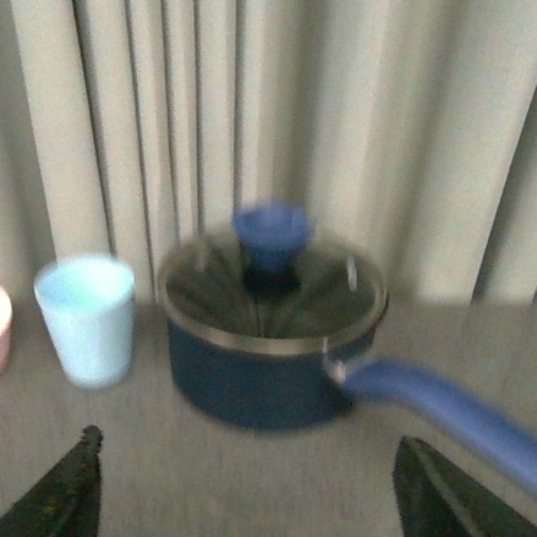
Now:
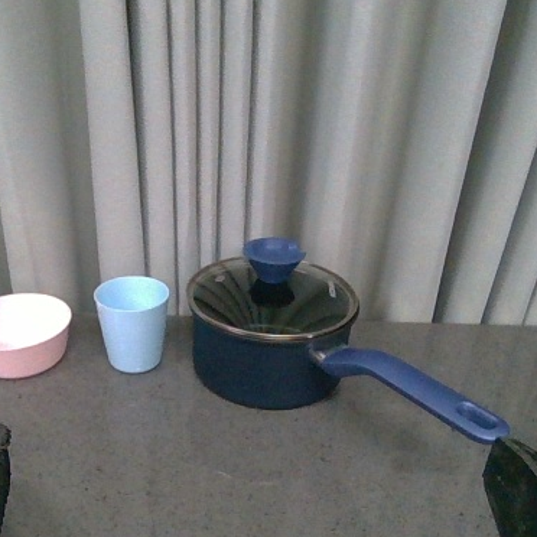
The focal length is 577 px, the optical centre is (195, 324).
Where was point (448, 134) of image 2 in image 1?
[508, 54]
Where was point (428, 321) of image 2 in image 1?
[468, 296]
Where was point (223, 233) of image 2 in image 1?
[206, 195]
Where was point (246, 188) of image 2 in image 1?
[234, 137]
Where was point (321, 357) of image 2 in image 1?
[340, 373]
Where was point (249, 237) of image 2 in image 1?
[240, 200]
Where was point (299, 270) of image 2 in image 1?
[307, 251]
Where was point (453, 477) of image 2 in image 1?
hidden
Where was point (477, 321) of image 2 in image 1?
[530, 293]
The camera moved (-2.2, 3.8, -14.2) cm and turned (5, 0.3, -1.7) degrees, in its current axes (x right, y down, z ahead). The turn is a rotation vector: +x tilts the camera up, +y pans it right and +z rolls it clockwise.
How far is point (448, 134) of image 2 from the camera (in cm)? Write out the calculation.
Match in image 1: (508, 54)
Lens distortion: small
Without the rotation = (508, 54) rotated by (-5, -0.3, 1.7) degrees = (500, 123)
Parallax in x = 500 − 448 = 52 px
Pixels from centre = 500 − 195 = 305 px
Depth = (focal length × move right − pixels from centre × move ahead) ÷ parallax = (577 × (-2.2) − 305 × (-14.2)) ÷ 52 = (-1269.4 − (-4331)) ÷ 52 = 3061.6 ÷ 52 = 58.9 cm
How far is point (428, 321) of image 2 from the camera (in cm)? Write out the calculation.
Match in image 1: (468, 296)
Lens distortion: small
Without the rotation = (468, 296) rotated by (-5, -0.3, 1.7) degrees = (464, 354)
Parallax in x = 464 − 428 = 36 px
Pixels from centre = 464 − 195 = 269 px
Depth = (focal length × move right − pixels from centre × move ahead) ÷ parallax = (577 × (-2.2) − 269 × (-14.2)) ÷ 36 = (-1269.4 − (-3819.8)) ÷ 36 = 2550.4 ÷ 36 = 70.8 cm
